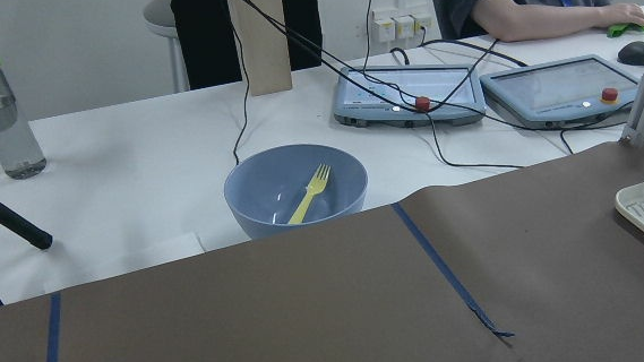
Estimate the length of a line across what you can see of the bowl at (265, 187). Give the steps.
Actual span ≈ 19.3 cm
Edges: (227, 203), (363, 167)
Span in the image = √((363 - 227)² + (203 - 167)²) = 141 px
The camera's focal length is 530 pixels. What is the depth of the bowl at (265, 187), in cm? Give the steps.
Depth = focal length × actual span / span in the image = 530 × 19.3 / 141 = 72.5 cm
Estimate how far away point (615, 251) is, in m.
0.590
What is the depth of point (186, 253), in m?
0.752
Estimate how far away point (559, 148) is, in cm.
93.8
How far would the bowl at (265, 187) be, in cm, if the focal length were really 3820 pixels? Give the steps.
Depth = focal length × actual span / span in the image = 3820 × 19.3 / 141 = 522.9 cm
